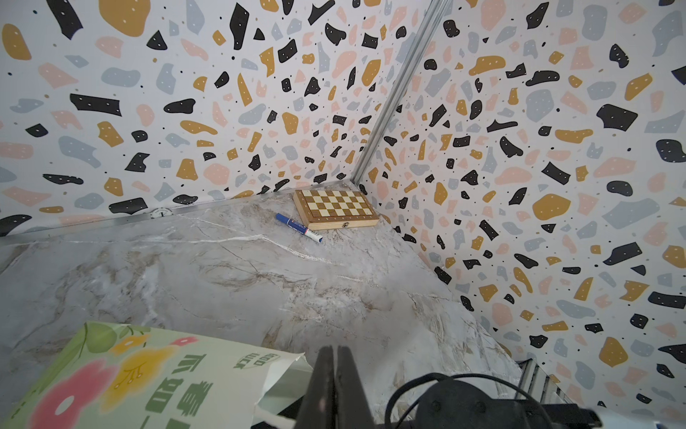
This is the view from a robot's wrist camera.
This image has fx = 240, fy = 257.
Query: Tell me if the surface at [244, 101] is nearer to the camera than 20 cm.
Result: No.
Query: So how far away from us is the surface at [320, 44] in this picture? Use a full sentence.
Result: From the viewpoint of this photo, the surface at [320, 44] is 50.2 cm away.
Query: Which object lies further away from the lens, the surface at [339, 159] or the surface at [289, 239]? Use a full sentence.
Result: Of the surface at [339, 159] and the surface at [289, 239], the more remote from the camera is the surface at [339, 159].
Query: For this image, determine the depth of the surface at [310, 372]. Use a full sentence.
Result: The photo places the surface at [310, 372] at a depth of 20.1 cm.
